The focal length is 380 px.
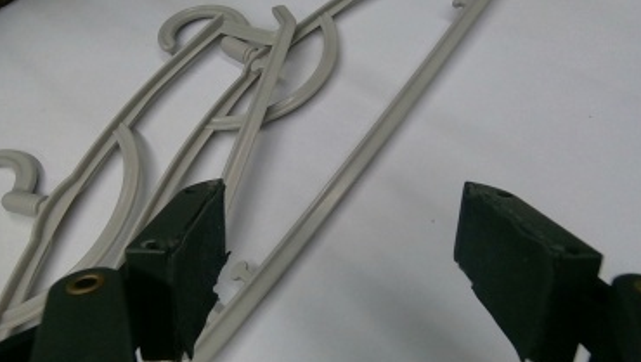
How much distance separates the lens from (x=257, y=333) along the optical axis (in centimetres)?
17.3

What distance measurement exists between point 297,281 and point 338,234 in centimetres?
3.2

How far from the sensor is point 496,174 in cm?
20.6

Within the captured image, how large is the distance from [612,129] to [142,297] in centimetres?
24.9

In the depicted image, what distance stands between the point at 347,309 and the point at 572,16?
24.8cm

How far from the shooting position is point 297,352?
0.553 ft

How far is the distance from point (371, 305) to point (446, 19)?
0.672 ft

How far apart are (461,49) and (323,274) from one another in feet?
0.576

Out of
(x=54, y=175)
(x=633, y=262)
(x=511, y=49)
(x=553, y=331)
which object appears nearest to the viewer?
(x=553, y=331)

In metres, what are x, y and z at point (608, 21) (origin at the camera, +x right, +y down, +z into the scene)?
(0.191, -0.106, 0.256)

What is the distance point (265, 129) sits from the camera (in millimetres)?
230

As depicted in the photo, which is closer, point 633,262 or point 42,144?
point 633,262

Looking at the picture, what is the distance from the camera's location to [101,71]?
0.869 ft

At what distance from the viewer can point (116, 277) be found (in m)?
0.066

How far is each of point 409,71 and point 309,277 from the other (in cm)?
14.7

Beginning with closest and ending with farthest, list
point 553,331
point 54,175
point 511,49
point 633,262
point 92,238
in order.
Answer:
point 553,331
point 633,262
point 92,238
point 54,175
point 511,49

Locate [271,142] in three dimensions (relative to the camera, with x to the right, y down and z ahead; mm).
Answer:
(-30, -23, 225)

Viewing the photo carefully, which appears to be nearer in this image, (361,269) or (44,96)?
(361,269)

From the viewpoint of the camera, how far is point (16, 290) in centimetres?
18.5

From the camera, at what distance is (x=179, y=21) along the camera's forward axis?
277 mm

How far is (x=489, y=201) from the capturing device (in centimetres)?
8.9

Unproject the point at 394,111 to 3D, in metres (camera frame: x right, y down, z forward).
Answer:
(0.044, -0.042, 0.228)

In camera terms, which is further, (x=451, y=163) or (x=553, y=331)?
(x=451, y=163)
